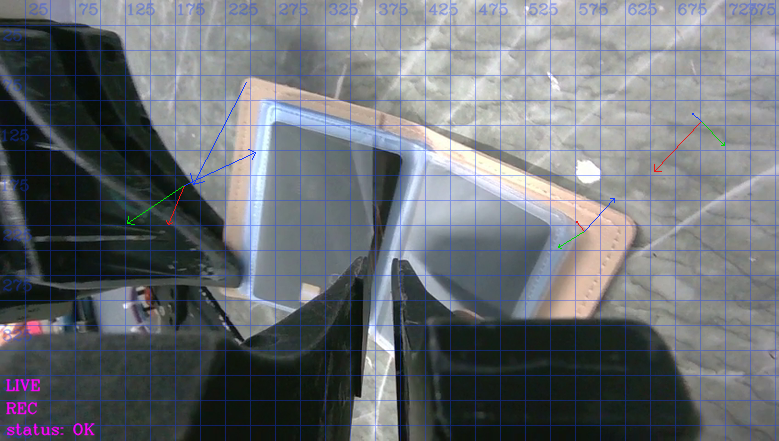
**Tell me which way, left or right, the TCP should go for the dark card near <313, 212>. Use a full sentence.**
To grasp the dark card near <313, 212>, the jaws have to slide left.

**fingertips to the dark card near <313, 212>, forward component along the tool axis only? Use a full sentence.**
In the gripper's forward direction, the gap from the tips to the dark card near <313, 212> measures 1 inch.

